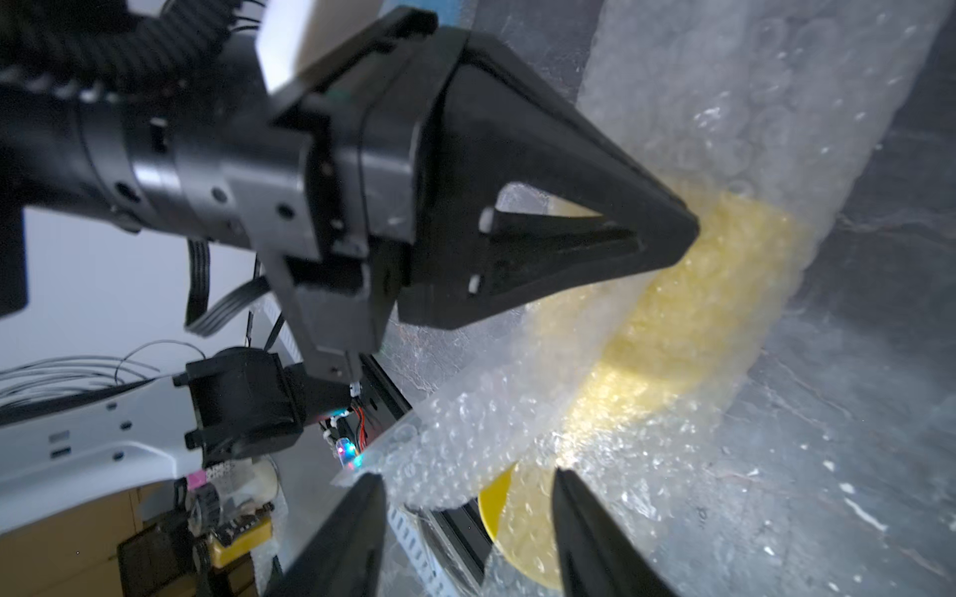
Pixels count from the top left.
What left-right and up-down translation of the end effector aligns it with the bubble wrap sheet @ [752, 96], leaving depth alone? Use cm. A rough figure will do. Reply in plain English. Move 7 cm right and 9 cm up to align with the bubble wrap sheet @ [752, 96].
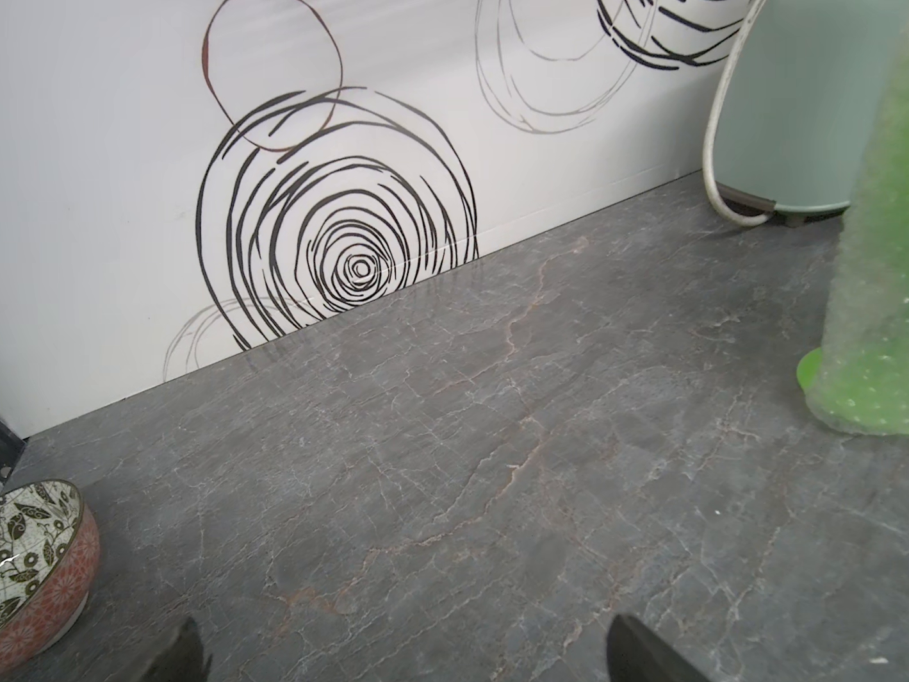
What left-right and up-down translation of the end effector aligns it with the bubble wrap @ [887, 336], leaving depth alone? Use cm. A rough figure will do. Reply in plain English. Move 22 cm right and 2 cm up to align with the bubble wrap @ [887, 336].
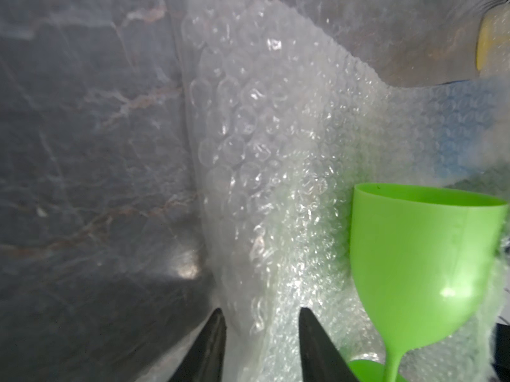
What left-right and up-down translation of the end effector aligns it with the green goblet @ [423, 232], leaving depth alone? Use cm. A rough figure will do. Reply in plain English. Move 9 cm right and 2 cm up to align with the green goblet.
